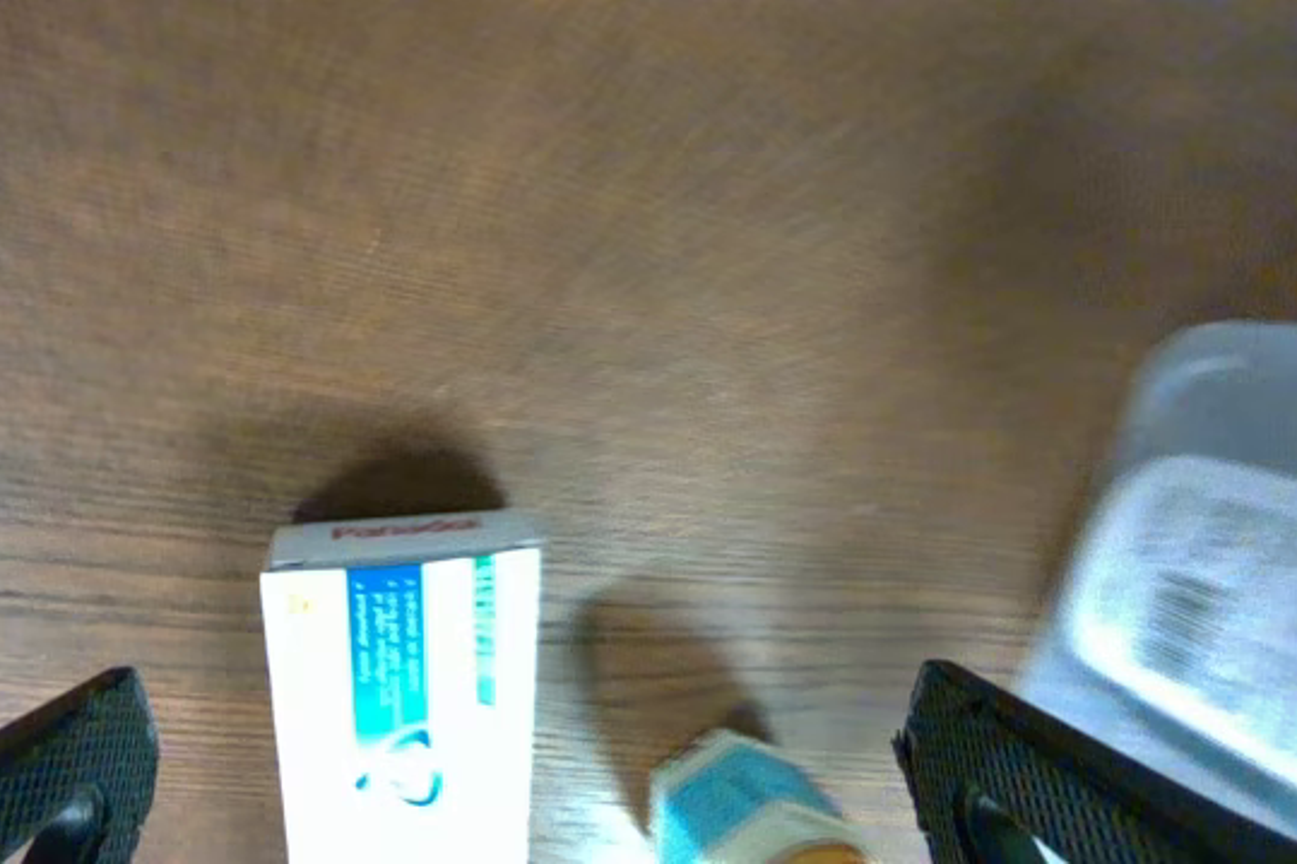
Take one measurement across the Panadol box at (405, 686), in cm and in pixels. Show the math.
True size ≈ 5.0 cm
Edges: (274, 688), (534, 685)
Apparent size = √((534 − 274)² + (688 − 685)²) = 260 px
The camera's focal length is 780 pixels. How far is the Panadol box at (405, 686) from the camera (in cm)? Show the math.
Distance from the camera = focal length × true size ÷ apparent size = 780 × 5.0 ÷ 260 = 15.0 cm
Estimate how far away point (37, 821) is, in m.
0.074
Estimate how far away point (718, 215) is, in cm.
17.3
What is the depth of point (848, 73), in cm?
17.3
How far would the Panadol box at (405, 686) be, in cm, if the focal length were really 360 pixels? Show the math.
Distance from the camera = focal length × true size ÷ apparent size = 360 × 5.0 ÷ 260 = 6.9 cm
